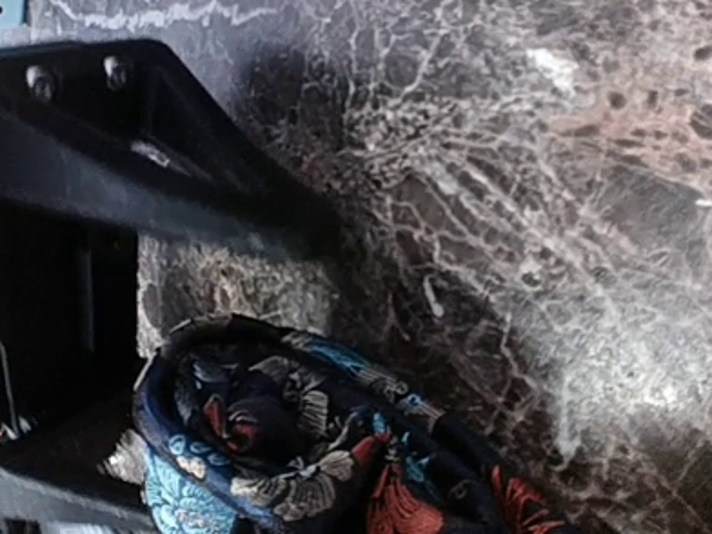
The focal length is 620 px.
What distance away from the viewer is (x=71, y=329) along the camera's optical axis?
154 mm

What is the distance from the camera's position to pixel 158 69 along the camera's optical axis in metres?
0.129

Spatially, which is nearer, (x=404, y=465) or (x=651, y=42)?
(x=651, y=42)

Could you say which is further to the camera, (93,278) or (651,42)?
(93,278)

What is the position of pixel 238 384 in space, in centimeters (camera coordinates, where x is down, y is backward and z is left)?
(1.9, -9.7, 1.8)

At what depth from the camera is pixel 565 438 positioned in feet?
0.264

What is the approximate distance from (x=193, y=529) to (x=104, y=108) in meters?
0.087

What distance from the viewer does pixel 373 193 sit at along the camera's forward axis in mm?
107

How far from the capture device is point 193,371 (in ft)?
0.325

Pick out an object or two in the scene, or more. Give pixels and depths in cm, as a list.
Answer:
- loose coil [271,445]: 8.8 cm

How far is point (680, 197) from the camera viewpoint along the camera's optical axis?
6.4 centimetres

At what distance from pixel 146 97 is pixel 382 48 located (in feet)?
0.197

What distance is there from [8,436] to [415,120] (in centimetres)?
13.4

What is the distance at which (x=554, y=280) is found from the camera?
0.080 meters

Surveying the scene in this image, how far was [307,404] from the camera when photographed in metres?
0.094

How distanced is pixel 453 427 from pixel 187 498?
4.3 centimetres

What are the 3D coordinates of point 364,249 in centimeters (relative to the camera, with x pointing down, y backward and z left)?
(-0.3, -11.1, -0.1)

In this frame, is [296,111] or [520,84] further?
[296,111]
